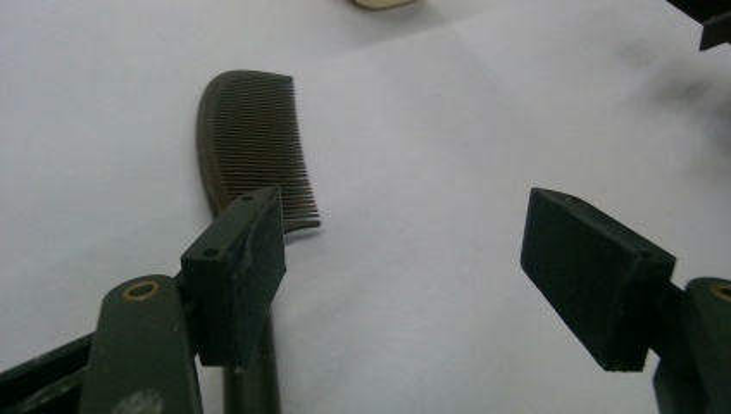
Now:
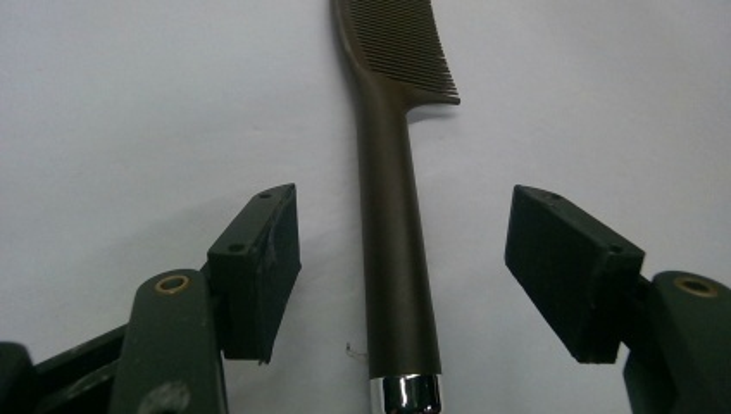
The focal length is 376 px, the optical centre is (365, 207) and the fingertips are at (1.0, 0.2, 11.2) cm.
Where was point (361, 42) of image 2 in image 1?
[219, 166]
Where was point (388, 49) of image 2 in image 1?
[249, 169]
